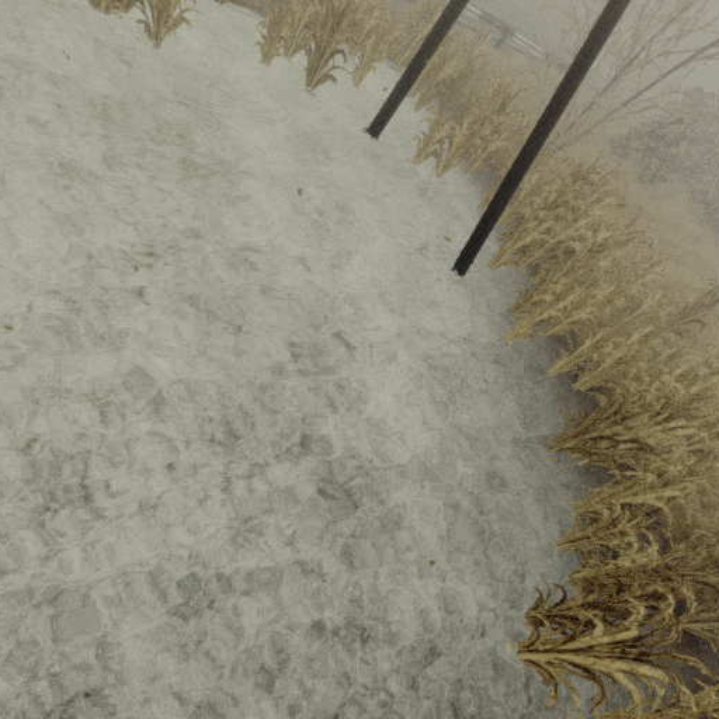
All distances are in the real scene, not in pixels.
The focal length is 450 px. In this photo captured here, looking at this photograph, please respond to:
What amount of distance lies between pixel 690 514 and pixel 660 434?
2.56 meters

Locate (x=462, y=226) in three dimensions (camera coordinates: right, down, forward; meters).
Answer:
(2.17, -2.84, 9.76)

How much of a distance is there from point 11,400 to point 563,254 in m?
9.43

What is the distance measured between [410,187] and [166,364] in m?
6.81

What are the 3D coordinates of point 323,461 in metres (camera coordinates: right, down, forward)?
(-0.43, 1.18, 5.19)

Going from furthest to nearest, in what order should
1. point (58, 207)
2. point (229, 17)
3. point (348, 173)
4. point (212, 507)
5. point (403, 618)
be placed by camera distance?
point (229, 17) > point (348, 173) > point (58, 207) > point (403, 618) > point (212, 507)

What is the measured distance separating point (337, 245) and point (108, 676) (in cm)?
615

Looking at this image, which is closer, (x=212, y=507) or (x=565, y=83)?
(x=212, y=507)

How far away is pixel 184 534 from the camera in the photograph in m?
4.07

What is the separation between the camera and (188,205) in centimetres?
628

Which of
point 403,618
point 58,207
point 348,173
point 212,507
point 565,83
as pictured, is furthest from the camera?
point 348,173

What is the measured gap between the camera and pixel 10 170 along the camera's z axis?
16.9ft

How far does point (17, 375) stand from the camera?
4.07 meters

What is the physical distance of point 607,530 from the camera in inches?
222

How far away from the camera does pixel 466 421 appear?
6.68 meters

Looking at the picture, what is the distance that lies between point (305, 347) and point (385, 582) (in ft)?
9.67

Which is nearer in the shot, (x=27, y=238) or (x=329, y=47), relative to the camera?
(x=27, y=238)

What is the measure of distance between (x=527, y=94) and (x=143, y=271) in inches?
636

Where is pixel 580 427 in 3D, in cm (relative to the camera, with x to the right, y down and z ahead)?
(317, 98, 670)

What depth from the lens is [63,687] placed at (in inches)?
124

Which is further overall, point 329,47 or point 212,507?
point 329,47

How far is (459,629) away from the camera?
4.92m

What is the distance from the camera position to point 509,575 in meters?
5.62
